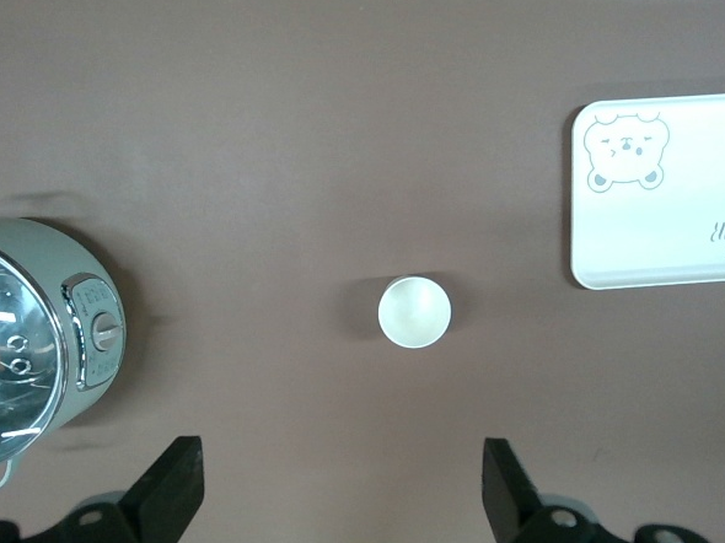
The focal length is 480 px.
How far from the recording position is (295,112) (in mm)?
558

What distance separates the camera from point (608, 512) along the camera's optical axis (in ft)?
2.067

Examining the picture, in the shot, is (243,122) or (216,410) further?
(216,410)

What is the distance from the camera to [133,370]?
0.601 meters

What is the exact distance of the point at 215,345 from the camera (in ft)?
1.959

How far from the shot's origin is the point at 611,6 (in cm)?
54.2

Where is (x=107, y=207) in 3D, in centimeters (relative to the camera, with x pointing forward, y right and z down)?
(57.3, -30.4, -7.7)

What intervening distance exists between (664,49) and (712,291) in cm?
30.0

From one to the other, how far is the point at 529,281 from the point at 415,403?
8.27 inches

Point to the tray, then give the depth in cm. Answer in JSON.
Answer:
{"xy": [613, 218], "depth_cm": 57.1}

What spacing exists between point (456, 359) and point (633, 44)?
0.425 meters

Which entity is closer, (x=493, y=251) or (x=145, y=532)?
(x=145, y=532)

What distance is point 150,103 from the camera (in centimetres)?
55.6

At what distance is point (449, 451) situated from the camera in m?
0.617

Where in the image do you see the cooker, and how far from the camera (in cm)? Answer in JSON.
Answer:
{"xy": [26, 339], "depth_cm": 50.9}

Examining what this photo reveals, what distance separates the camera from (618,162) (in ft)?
1.843

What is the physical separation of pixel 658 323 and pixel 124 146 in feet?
2.260

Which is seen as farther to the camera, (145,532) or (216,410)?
(216,410)

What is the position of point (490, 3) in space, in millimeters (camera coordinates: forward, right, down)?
(541, 146, -305)
